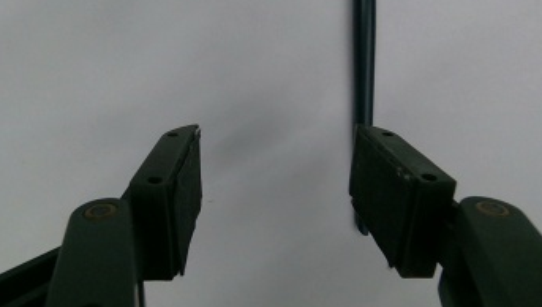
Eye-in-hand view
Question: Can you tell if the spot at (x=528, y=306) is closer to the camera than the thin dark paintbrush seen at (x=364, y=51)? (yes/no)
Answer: yes

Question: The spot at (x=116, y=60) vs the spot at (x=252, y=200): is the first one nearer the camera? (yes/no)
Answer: yes

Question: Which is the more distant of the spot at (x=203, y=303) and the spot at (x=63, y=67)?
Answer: Of the spot at (x=203, y=303) and the spot at (x=63, y=67), the one farther from the camera is the spot at (x=203, y=303).

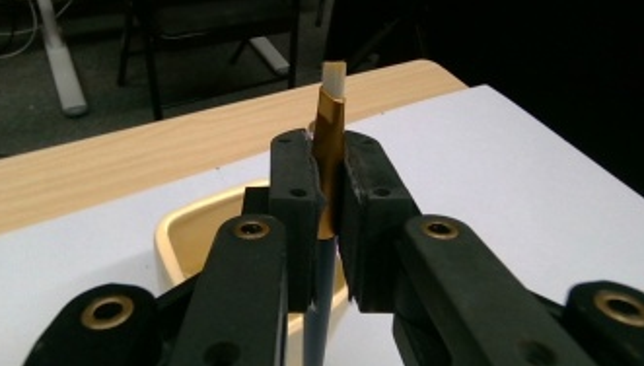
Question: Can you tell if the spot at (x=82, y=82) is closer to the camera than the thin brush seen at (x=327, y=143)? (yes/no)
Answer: no

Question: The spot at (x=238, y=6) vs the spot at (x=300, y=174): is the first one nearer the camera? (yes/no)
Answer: no

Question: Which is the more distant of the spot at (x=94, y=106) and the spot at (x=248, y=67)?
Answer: Of the spot at (x=94, y=106) and the spot at (x=248, y=67), the one farther from the camera is the spot at (x=248, y=67).

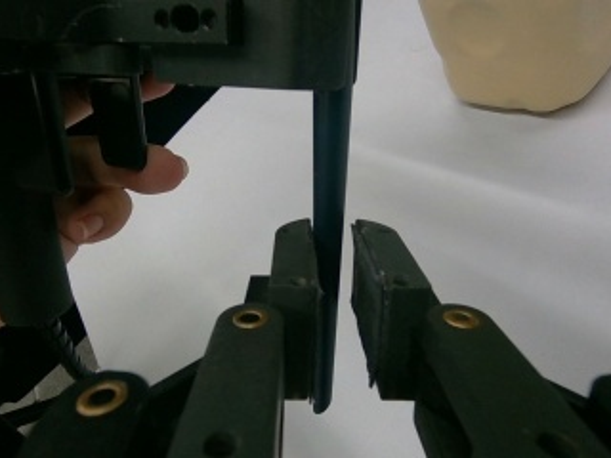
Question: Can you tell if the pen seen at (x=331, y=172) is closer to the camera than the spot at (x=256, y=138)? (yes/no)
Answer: yes

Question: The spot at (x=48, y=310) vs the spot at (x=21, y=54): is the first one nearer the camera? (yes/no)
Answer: no

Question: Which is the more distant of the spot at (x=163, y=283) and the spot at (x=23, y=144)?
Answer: Of the spot at (x=163, y=283) and the spot at (x=23, y=144), the one farther from the camera is the spot at (x=163, y=283).

